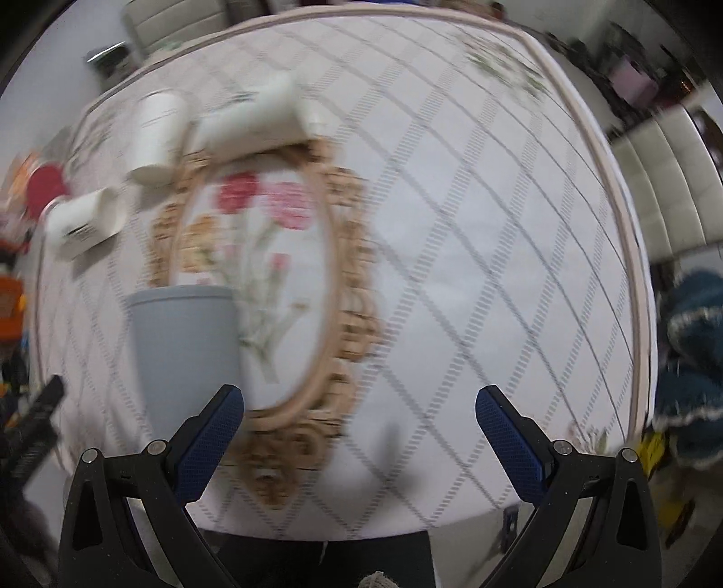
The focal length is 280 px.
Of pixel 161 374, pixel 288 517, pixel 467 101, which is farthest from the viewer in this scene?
pixel 467 101

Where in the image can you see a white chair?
(664, 181)

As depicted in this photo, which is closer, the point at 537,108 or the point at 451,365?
the point at 451,365

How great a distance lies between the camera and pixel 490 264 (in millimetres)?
210

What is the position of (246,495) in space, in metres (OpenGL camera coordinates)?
(-0.101, -0.169, -0.192)

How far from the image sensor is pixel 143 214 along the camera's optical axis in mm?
214

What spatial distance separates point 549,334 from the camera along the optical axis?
0.674 feet

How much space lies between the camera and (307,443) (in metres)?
0.197

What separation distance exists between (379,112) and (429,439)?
296mm

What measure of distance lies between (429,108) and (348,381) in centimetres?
26.8

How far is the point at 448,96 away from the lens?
0.225 metres

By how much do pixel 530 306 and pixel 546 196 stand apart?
11.7cm

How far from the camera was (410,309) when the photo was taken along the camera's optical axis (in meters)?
0.206

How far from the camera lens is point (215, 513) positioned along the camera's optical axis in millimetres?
189

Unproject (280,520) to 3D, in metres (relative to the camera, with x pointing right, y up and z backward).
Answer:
(-0.071, -0.193, -0.190)

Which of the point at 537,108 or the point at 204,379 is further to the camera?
the point at 537,108

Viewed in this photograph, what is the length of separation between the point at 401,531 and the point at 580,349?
0.240m

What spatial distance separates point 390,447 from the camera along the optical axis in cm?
19.8
